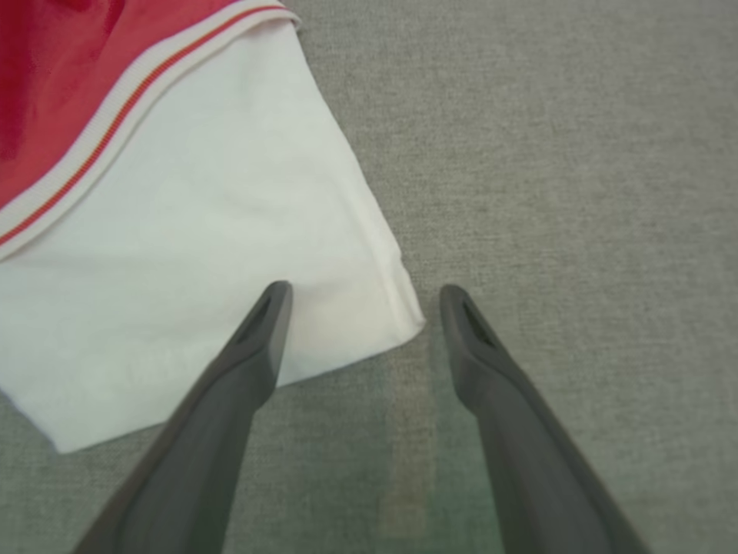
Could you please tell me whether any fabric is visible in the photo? Yes, there is.
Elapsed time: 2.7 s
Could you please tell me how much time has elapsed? The elapsed time is 2.7 s.
Who's farther from the camera here, pixel (72, 91) or pixel (457, 298)? pixel (72, 91)
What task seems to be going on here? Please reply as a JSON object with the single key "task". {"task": "handling or folding a garment"}
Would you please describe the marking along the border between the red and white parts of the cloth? A thin red stripe runs along a white band at that border.
